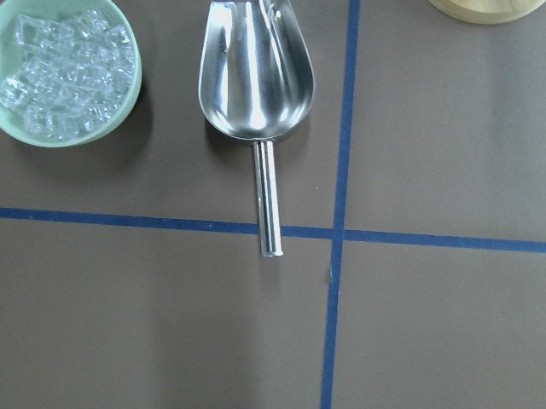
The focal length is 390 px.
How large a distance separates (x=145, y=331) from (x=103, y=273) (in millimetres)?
66

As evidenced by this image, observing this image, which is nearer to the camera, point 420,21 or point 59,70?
point 59,70

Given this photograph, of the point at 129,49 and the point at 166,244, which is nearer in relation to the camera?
the point at 129,49

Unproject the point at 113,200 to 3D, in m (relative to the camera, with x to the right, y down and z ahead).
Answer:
(-0.149, -0.002, 0.368)

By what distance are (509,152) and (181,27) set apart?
32.4cm

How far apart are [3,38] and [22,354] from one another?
0.928ft

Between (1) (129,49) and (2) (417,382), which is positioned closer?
(1) (129,49)

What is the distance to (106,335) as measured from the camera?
0.365 metres

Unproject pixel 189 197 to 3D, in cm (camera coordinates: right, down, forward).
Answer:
(-7.8, -0.6, 36.6)

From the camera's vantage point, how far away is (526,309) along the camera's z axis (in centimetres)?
35.6

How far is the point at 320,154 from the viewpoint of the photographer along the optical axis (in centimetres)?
36.4

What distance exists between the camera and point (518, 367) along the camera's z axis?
355 millimetres

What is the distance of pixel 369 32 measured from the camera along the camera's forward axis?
0.365 m

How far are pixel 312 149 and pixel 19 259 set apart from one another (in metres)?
0.293

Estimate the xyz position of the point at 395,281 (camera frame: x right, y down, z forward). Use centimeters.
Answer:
(11.0, 7.2, 35.9)

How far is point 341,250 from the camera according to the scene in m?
0.361

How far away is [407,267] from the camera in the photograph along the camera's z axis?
1.179 feet

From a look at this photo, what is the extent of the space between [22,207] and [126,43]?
0.183 metres

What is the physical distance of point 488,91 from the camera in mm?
361

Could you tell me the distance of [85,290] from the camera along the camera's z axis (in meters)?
0.367

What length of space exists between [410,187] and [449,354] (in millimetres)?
155
